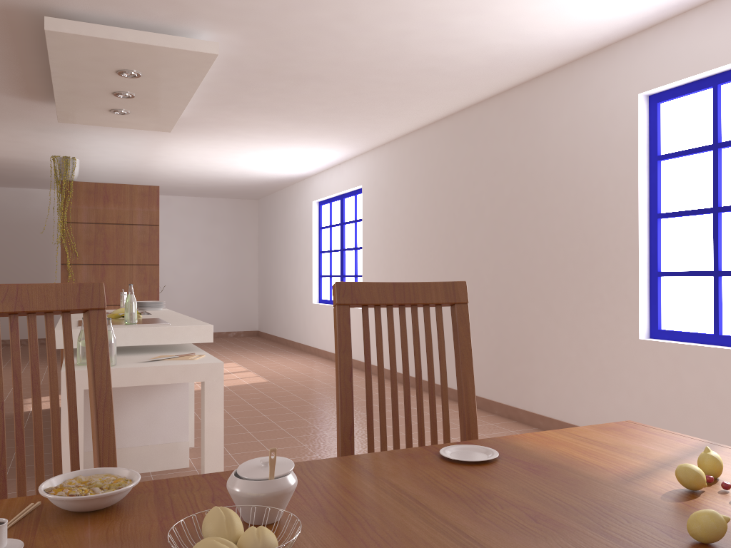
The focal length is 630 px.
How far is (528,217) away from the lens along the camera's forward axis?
181 inches

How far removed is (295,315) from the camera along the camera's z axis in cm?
958

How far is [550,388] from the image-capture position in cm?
438

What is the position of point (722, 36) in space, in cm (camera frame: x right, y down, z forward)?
(181, -120, 321)

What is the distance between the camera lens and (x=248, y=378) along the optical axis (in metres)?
6.71

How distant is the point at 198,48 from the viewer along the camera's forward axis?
3.61 m

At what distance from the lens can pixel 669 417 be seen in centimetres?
350

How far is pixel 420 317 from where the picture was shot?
607cm

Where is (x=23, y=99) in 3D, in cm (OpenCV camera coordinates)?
(-273, -140, 506)

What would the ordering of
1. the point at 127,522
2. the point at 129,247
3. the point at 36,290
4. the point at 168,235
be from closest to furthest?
the point at 127,522
the point at 36,290
the point at 129,247
the point at 168,235

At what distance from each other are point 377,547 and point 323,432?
12.1ft

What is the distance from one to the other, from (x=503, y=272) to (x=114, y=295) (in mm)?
3787

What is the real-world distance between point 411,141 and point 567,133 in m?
2.22

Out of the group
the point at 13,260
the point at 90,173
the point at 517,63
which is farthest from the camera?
the point at 13,260

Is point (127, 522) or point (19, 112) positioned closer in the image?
point (127, 522)

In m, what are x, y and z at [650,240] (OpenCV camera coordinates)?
(1.68, -0.20, 3.72)

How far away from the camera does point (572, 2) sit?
3.29 meters

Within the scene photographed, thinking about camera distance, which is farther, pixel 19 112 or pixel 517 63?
pixel 19 112

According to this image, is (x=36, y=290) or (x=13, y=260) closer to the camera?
(x=36, y=290)

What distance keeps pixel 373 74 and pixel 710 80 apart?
2113 millimetres

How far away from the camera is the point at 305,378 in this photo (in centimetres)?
671

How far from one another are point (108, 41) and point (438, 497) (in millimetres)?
3324

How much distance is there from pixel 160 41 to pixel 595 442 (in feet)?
10.5
